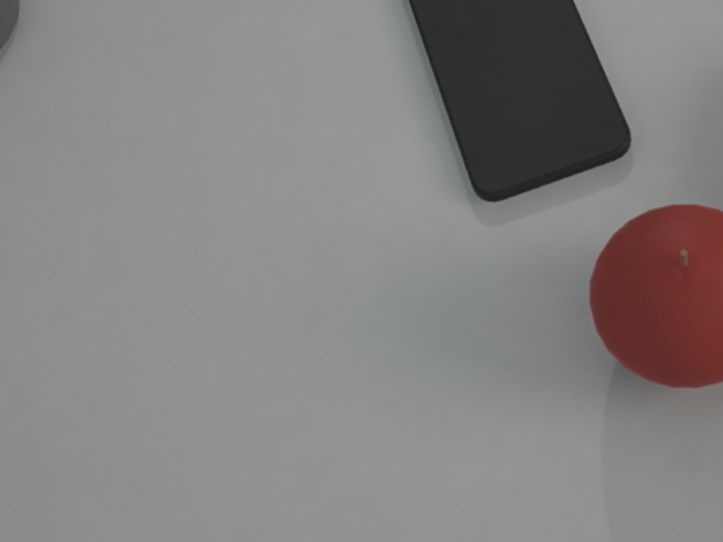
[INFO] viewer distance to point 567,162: 48 cm
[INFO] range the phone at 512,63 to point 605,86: 5 cm
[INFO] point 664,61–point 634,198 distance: 7 cm
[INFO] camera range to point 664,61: 49 cm
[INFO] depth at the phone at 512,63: 50 cm
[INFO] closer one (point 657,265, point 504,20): Point 657,265
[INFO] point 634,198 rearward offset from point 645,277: 8 cm
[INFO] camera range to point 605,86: 49 cm
